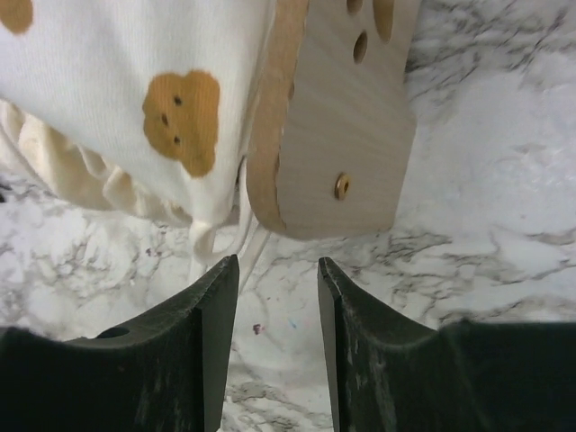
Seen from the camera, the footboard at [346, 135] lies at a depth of 14.4 centimeters.
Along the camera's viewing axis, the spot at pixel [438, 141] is 22.3 centimeters out.
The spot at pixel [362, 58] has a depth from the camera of 14.0 centimeters.
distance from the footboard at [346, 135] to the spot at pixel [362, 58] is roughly 3.1 centimeters
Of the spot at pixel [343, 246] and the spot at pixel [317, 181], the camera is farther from the spot at pixel [343, 246].
